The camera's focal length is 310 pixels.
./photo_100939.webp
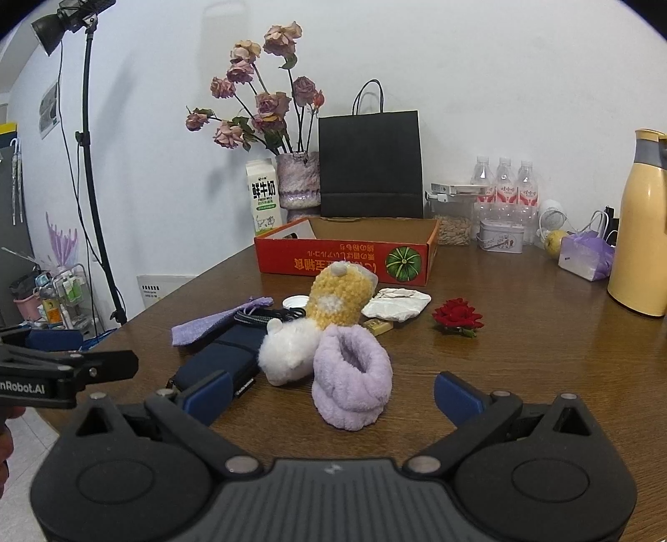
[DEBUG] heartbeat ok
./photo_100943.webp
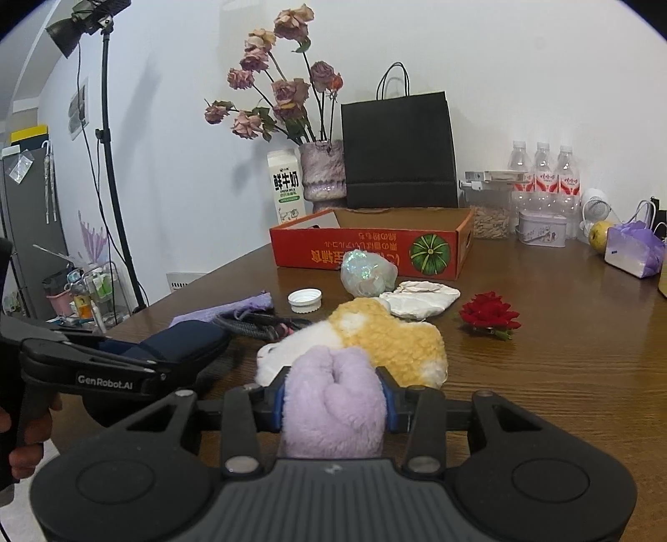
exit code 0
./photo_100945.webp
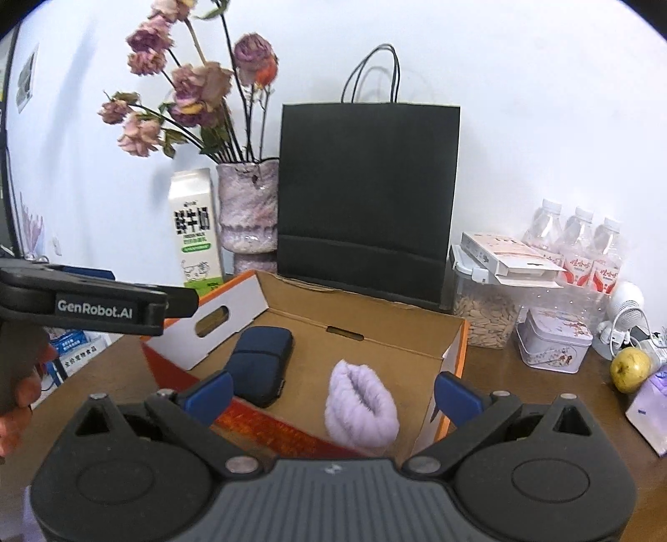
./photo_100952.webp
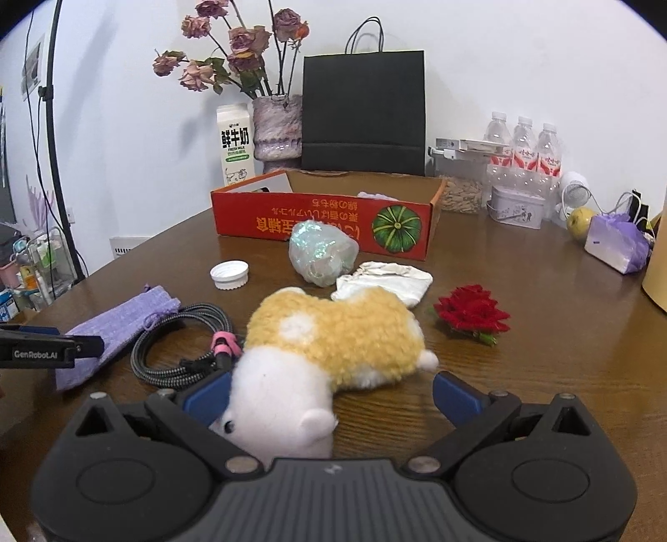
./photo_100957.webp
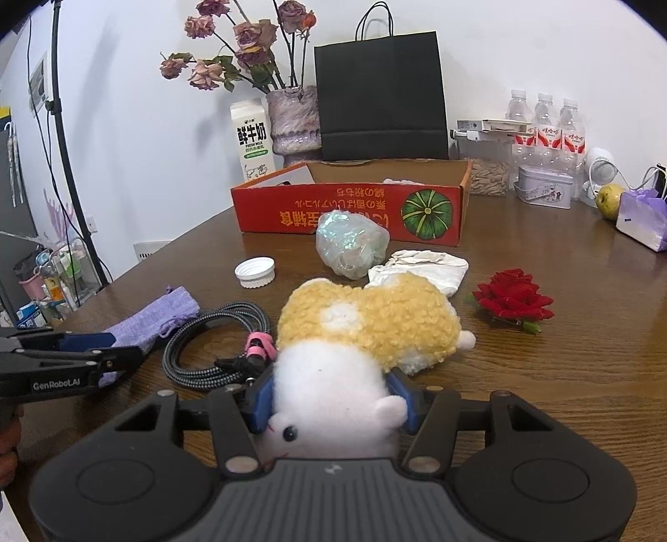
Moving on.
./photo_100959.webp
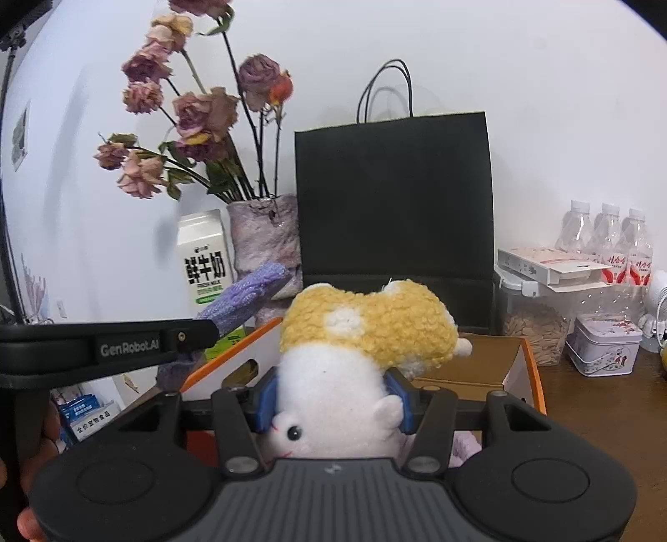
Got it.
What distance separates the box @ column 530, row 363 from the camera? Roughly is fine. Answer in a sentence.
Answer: It's roughly 251 millimetres from the lens.
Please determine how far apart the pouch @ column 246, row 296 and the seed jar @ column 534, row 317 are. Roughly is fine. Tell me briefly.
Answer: About 339 millimetres.
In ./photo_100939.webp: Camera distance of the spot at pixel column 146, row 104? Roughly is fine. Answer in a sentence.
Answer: That's 858 millimetres.
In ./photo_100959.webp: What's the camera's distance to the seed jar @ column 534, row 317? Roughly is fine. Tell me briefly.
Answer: Close to 333 millimetres.
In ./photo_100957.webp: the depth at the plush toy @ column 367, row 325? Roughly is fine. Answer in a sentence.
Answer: That's 138 millimetres.
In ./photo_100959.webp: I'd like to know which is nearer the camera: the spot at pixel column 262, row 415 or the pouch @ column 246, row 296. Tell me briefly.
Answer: Going with the spot at pixel column 262, row 415.
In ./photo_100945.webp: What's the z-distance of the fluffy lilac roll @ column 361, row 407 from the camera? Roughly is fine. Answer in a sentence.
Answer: I'd estimate 253 millimetres.
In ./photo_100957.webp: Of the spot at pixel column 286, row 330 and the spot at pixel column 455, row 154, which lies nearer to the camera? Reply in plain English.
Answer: The spot at pixel column 286, row 330, by the look of it.
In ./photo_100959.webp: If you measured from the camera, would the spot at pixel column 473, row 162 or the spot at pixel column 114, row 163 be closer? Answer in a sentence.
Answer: The closer one is the spot at pixel column 473, row 162.
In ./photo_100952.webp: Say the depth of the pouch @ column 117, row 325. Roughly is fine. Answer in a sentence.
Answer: I'd say 231 millimetres.
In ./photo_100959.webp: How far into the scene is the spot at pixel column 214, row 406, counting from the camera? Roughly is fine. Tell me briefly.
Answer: Estimated at 82 millimetres.
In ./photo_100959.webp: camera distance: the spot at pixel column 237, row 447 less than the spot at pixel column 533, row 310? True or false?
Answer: true
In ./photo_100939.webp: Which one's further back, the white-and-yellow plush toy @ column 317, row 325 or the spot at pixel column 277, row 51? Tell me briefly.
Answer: The spot at pixel column 277, row 51, I'd say.
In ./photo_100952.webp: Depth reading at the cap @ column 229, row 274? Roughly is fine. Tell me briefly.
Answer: 302 millimetres or so.
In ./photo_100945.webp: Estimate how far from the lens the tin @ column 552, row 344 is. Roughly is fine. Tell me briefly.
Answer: Approximately 347 millimetres.
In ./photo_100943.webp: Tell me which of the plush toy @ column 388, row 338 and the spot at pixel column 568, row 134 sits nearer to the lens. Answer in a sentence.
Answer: It looks like the plush toy @ column 388, row 338 is nearer.
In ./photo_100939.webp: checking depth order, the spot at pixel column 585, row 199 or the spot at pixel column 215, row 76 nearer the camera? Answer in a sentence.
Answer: The spot at pixel column 585, row 199 is closer.
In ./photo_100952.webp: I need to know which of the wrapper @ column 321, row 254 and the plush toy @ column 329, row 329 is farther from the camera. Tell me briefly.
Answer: Looks like the wrapper.
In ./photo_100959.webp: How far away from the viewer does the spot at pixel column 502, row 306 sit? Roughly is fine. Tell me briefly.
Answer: Somewhere near 351 millimetres.
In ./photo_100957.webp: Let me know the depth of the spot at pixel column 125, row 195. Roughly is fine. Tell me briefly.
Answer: 988 millimetres or so.
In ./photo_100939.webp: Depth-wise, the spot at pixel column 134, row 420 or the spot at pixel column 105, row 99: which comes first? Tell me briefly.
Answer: Should be the spot at pixel column 134, row 420.
